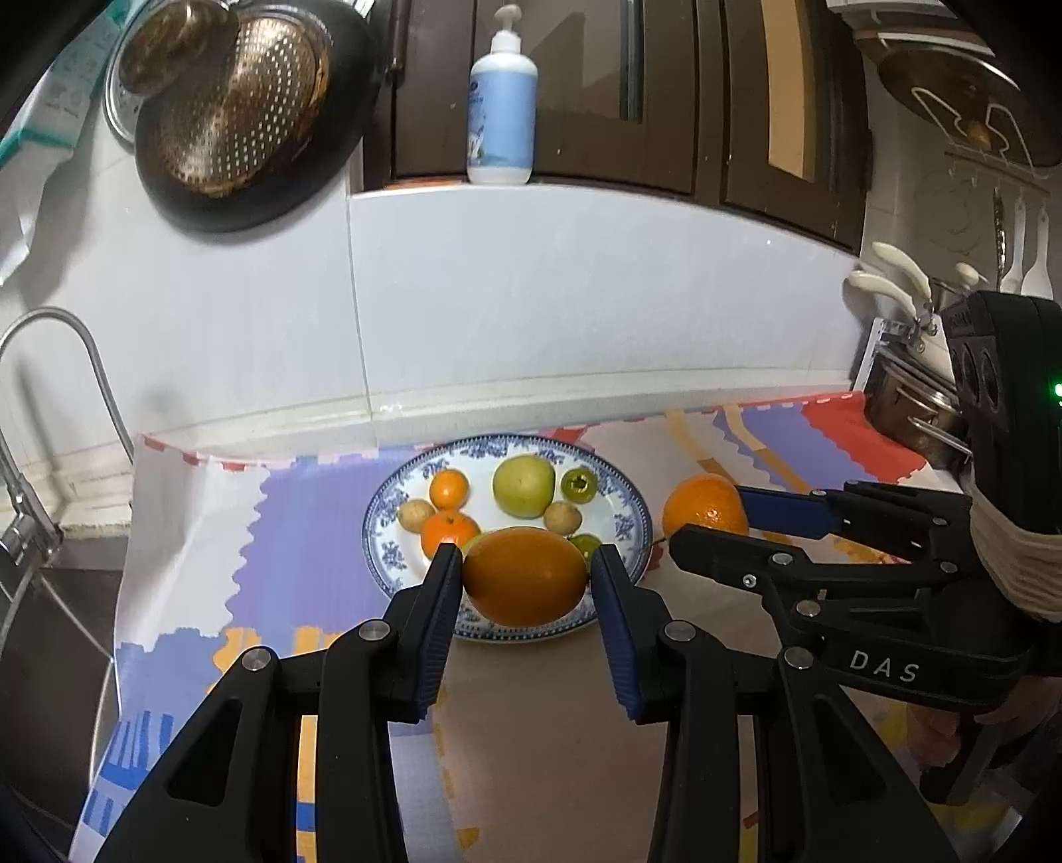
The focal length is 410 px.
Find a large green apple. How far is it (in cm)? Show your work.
Pixel: (525, 485)
Edge pixels: (492, 483), (554, 488)
Size in the image = √((554 - 492)² + (488 - 483)²) = 62 px
Physical size ≈ 4.7 cm
Distance from the camera = focal length · physical size / size in the image = 410 · 4.7 / 62 = 31.1 cm
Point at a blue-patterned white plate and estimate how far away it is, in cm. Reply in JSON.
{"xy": [618, 495], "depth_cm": 32.9}
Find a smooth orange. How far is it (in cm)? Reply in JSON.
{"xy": [525, 578], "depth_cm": 11.2}
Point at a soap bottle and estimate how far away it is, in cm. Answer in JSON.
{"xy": [503, 113], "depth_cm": 25.4}
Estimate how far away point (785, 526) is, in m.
0.150
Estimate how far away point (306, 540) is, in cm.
28.7
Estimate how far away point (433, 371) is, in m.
0.368
